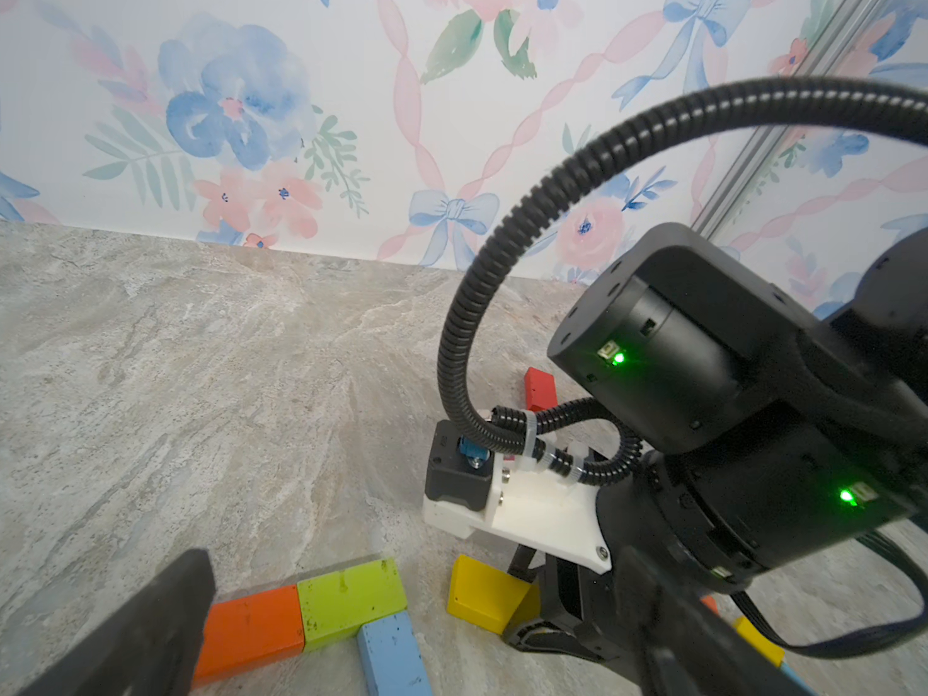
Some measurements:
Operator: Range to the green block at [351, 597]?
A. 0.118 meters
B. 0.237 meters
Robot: B
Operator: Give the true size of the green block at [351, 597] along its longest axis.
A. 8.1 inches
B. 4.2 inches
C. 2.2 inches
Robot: C
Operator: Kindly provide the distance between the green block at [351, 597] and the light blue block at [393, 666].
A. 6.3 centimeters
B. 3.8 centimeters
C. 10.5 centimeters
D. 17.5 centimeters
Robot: B
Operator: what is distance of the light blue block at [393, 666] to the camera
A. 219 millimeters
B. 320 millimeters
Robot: A
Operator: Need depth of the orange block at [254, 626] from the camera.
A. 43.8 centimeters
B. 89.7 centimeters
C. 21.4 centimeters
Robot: C
